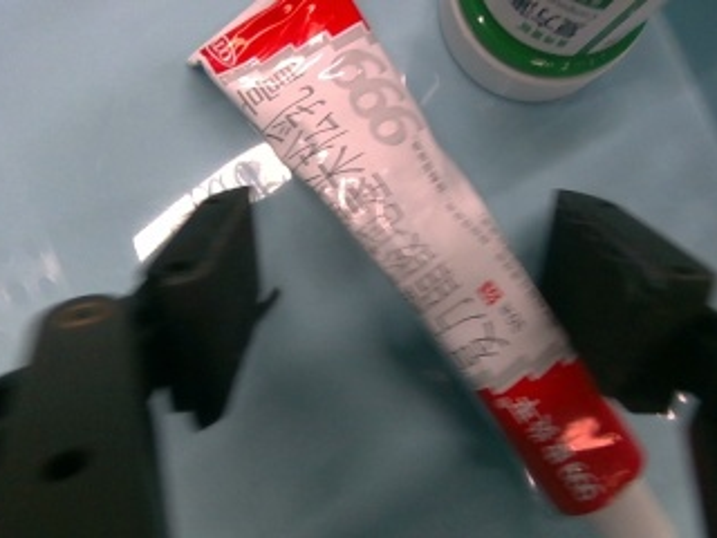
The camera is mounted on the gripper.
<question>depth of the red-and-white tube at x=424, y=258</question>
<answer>Depth: 87 mm.</answer>
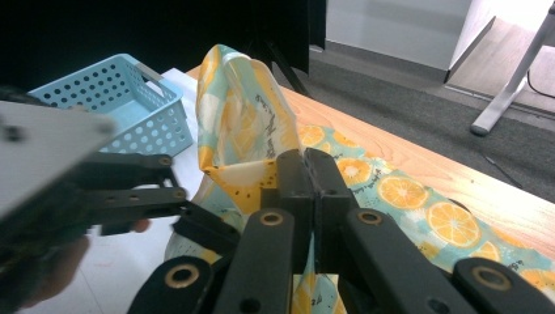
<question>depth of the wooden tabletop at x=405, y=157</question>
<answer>Depth: 384 mm.</answer>
